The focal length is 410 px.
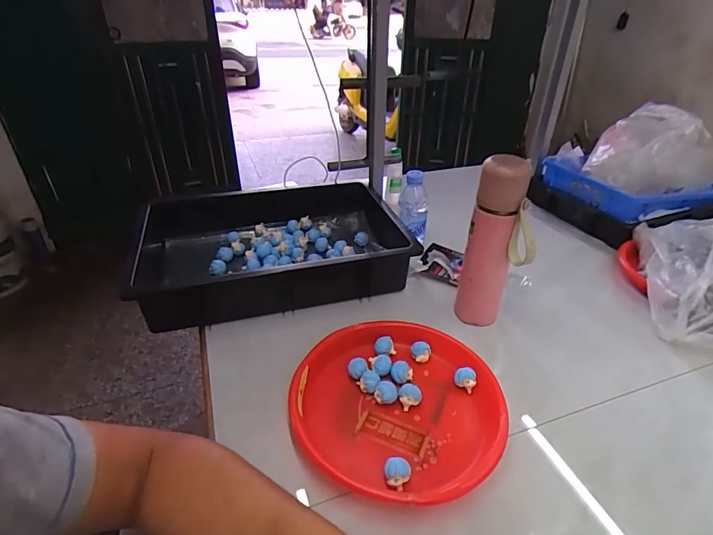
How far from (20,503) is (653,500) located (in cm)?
56.4

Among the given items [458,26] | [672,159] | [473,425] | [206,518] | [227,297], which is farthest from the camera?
[458,26]

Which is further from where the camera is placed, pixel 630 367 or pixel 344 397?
pixel 630 367

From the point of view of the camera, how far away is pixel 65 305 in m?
1.74

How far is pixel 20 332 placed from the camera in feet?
5.20

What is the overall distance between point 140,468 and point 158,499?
32mm

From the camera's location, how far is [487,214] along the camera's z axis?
0.56 meters

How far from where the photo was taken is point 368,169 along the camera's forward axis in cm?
89.6

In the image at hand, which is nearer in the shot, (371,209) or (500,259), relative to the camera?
(500,259)

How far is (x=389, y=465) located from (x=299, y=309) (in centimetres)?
30.2

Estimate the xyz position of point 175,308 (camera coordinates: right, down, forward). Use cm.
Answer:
(-25.8, 5.9, 59.0)

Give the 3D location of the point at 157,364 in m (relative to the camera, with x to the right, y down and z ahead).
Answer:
(-0.713, 0.347, 1.481)

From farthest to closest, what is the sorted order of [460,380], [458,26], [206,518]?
[458,26] > [460,380] > [206,518]

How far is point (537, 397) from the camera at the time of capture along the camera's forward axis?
1.766ft

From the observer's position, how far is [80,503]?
1.049 ft

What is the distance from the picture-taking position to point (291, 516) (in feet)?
1.15

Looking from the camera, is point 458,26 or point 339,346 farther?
point 458,26

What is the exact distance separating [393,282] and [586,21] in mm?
2251

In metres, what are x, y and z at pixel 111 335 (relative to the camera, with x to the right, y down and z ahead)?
(-0.933, 0.259, 1.576)

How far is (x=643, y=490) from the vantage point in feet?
1.43

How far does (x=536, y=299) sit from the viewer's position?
0.70m

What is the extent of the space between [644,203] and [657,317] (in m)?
0.30

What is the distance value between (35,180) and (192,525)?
6.612 ft
